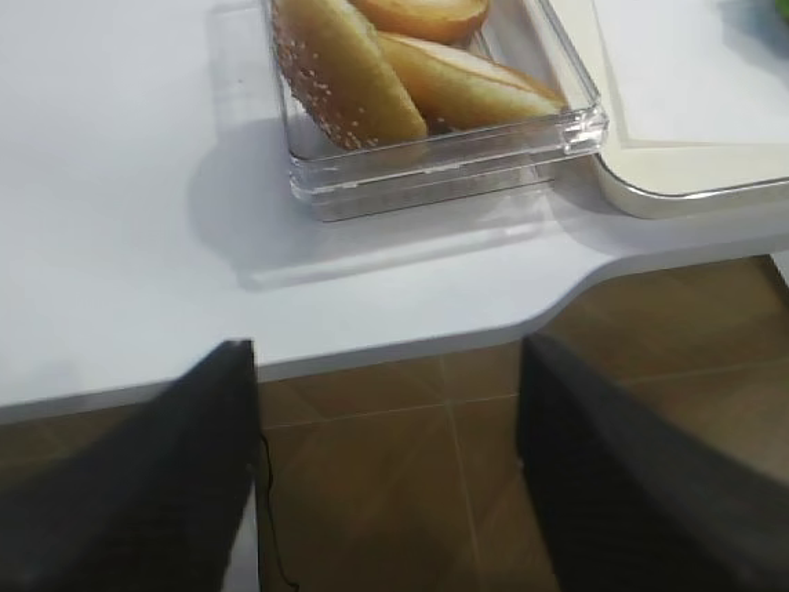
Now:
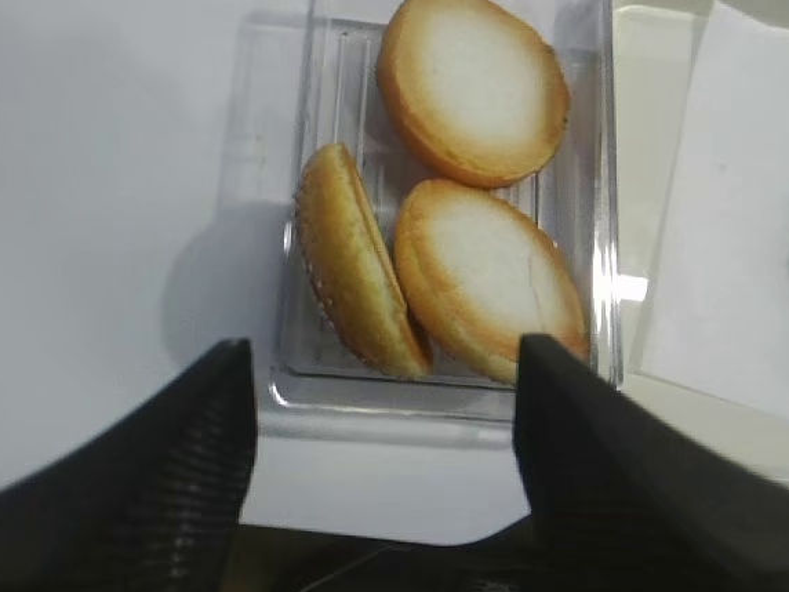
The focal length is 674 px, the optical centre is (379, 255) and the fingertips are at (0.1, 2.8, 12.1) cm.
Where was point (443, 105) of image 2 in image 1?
out of view
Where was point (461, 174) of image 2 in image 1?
[409, 22]
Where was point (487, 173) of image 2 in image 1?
[431, 16]
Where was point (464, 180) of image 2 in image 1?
[415, 28]
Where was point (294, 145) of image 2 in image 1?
[272, 78]
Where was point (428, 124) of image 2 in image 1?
out of view
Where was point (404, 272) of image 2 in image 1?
[392, 55]
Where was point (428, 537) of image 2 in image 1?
[491, 322]
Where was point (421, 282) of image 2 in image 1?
[411, 54]
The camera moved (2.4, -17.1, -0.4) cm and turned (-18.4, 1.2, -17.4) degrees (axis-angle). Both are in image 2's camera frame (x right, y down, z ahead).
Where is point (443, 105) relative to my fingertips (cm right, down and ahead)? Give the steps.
Same point in image 1: out of view, so can't triangulate
Depth by eye ≈ 28.8 cm
Right of the camera = (x - centre x) · depth / focal length = (443 - 379) · 28.8 / 674 = 2.7 cm
Down from the camera = (y - centre y) · depth / focal length = (105 - 255) · 28.8 / 674 = -6.4 cm
From the fingertips = (right, down, depth) - fingertips = (2.7, -6.4, 28.8) - (0.1, 2.8, 12.1) = (2.6, -9.2, 16.7) cm
Between the fingers? no
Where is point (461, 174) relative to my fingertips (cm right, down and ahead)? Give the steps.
Same point in image 1: (409, 22)
Lens distortion: small
Without the rotation = (409, 22) rotated by (18.4, -1.2, 17.4) degrees = (517, -234)
Disparity in y = -234 - 174 = -408 px
Pixels from centre = -234 - 255 = -489 px
Depth = (focal length · move down - pixels from centre · move ahead) / disparity = (674 · (-17.1) - (-489) · (-0.4)) / (-408) = (-11525.4 - 195.6) / (-408) = -11721 / (-408) = 28.7 cm
Right of the camera = (x - centre x) · depth / focal length = (461 - 379) · 28.7 / 674 = 3.5 cm
Down from the camera = (y - centre y) · depth / focal length = (174 - 255) · 28.7 / 674 = -3.4 cm
From the fingertips = (right, down, depth) - fingertips = (3.5, -3.4, 28.7) - (0.1, 2.8, 12.1) = (3.4, -6.2, 16.6) cm
Between the fingers? no
